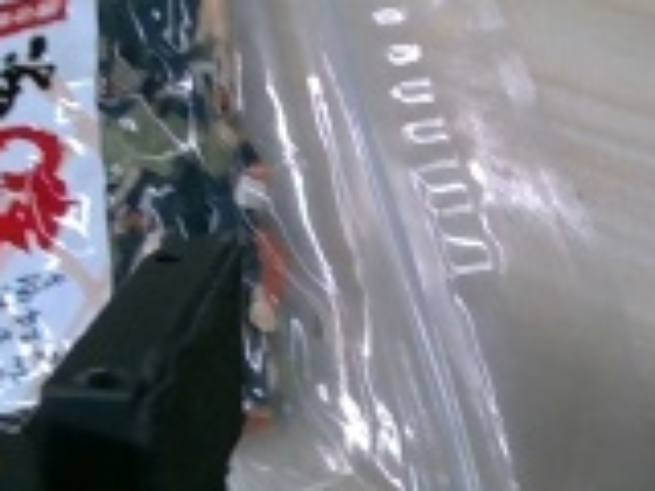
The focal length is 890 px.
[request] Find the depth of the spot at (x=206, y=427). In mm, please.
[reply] 84
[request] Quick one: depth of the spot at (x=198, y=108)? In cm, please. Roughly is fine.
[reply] 17
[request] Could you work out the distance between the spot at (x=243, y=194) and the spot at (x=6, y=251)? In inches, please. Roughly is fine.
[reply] 2
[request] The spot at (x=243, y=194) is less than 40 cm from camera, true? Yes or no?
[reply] yes
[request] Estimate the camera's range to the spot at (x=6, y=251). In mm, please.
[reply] 169
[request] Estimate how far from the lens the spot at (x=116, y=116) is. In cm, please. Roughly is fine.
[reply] 17
